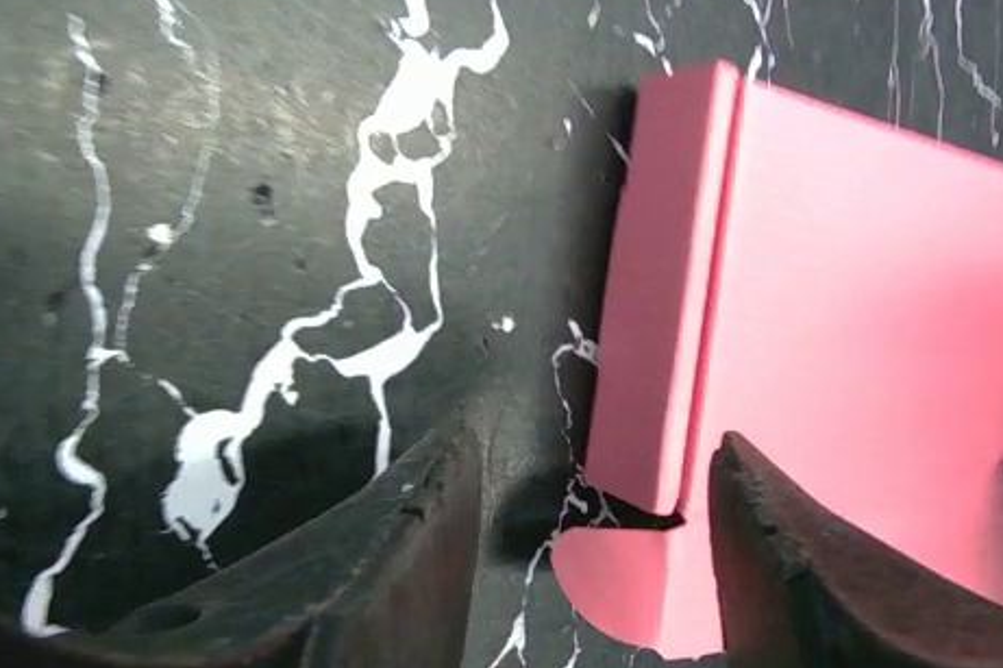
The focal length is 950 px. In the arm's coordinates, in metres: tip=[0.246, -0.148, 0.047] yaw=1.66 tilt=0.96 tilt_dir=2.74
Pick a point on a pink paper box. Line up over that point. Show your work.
Pink paper box: at (843, 292)
Where the gripper would land: (494, 417)
Gap right in the picture: about 0.063 m
Gap up in the picture: about 0.023 m
Picture right, in the arm's axes = (cos(yaw), sin(yaw)) = (cos(1.66), sin(1.66)) = (-0.089, 0.996)
Picture up, in the arm's axes = (-sin(yaw), cos(yaw)) = (-0.996, -0.089)
Move = gap right * picture right + gap up * picture up = 0.063 * (-0.089, 0.996) + 0.023 * (-0.996, -0.089) = (-0.029, 0.061) m
New position = tip + move = (0.246, -0.148) + (-0.029, 0.061) = (0.217, -0.087) m
Length of the move = sqrt((-0.029)^2 + 0.061^2) = 0.068 m
Lined up to begin with (within 0.02 m)? 0.068 >= 0.02, so no
